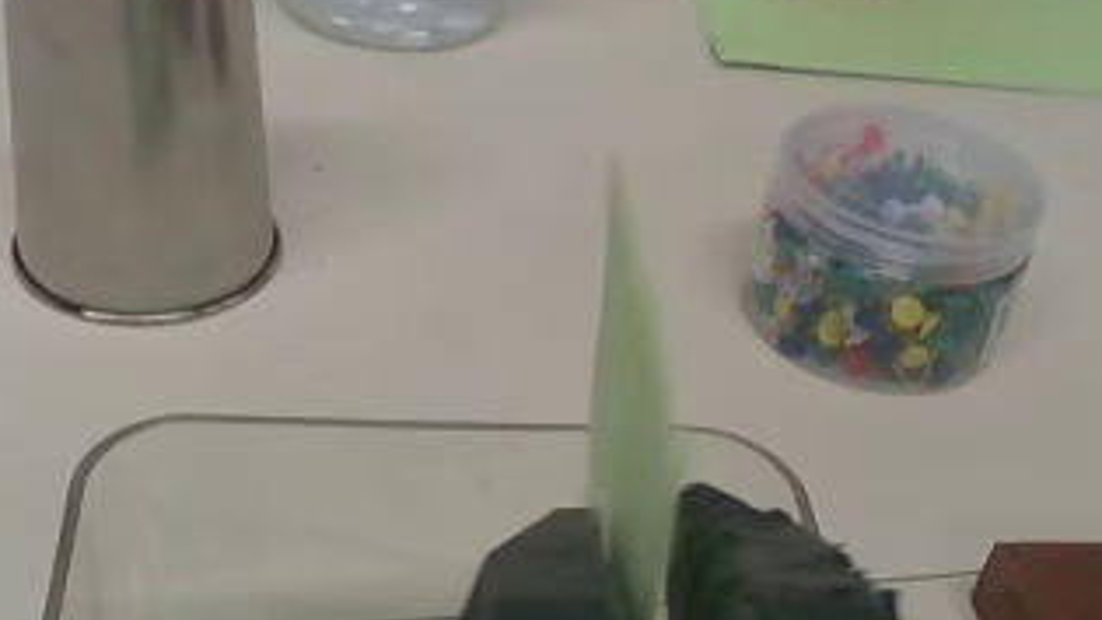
1. I'd like to know the width of the small round jar.
Measured across, the small round jar comes to 5.9 cm.
2. How far away from the viewer does the steel cup sit?
The steel cup is at a depth of 27.7 cm.
